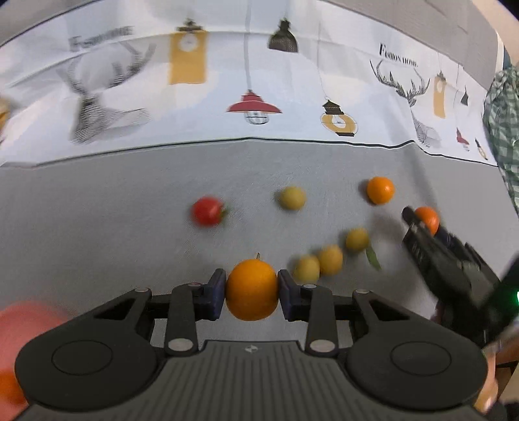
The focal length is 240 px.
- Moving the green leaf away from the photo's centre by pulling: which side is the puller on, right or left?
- right
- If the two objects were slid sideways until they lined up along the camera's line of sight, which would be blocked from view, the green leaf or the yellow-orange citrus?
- the green leaf
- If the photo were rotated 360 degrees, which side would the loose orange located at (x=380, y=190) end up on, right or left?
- right
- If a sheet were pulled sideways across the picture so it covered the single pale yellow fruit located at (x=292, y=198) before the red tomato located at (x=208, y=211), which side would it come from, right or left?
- right
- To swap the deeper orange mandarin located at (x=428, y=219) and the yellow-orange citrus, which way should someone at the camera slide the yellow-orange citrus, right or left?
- right
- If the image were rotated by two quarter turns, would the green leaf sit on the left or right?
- left
